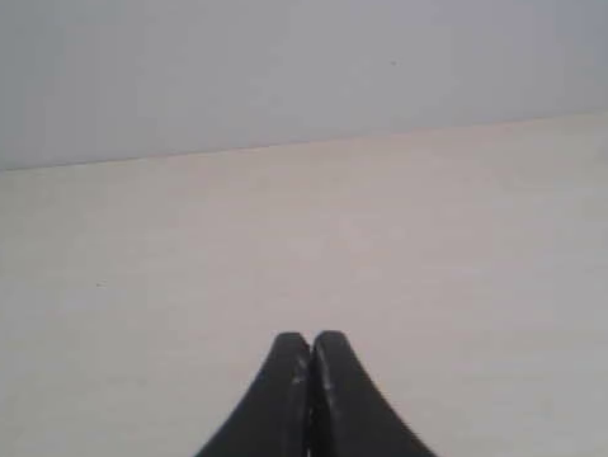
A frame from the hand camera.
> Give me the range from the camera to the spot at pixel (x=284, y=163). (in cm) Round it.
64 cm
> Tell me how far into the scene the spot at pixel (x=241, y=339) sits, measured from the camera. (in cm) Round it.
42 cm
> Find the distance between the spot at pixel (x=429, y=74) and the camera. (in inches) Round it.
25 in
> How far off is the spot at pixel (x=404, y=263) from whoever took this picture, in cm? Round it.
47 cm
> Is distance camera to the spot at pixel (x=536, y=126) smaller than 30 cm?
no
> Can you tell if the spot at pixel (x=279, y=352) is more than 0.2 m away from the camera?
no
